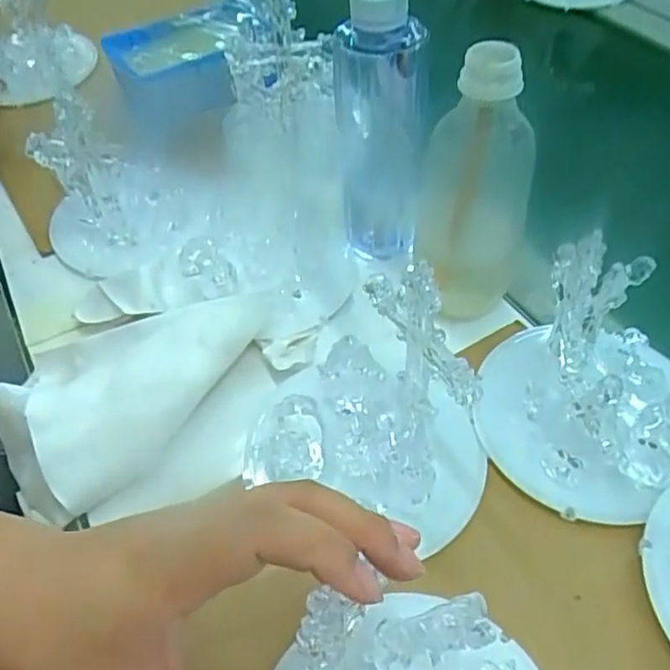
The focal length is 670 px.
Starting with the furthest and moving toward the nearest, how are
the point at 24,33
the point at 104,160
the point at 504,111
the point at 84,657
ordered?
the point at 24,33, the point at 104,160, the point at 504,111, the point at 84,657

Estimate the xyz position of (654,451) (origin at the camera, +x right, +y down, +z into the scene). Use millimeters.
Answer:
(165, 60, 343)

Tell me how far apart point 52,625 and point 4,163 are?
511 mm

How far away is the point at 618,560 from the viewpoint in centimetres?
32.2

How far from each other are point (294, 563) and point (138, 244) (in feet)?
1.152

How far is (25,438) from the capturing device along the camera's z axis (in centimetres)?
38.6

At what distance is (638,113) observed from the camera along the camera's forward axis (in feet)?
1.995

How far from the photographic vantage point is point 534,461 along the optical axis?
352mm

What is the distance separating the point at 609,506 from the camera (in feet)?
1.101

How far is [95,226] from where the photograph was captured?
50.2 centimetres

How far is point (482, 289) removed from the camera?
16.78 inches

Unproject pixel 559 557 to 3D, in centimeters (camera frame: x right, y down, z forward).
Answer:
(11.1, 11.0, 32.8)

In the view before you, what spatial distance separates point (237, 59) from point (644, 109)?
367 millimetres

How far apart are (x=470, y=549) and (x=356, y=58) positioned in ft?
0.898

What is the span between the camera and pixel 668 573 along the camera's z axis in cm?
30.7

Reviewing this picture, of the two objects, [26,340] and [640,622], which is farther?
[26,340]

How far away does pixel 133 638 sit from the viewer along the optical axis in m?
0.205

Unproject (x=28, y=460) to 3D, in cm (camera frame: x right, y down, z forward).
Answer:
(-17.9, 7.4, 38.9)

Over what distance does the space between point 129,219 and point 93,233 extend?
0.152 feet

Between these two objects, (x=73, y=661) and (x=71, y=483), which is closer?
(x=73, y=661)

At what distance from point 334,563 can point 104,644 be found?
0.253 ft

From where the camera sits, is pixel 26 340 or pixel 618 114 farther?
pixel 618 114

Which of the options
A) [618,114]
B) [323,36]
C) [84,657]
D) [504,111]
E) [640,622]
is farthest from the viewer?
[618,114]
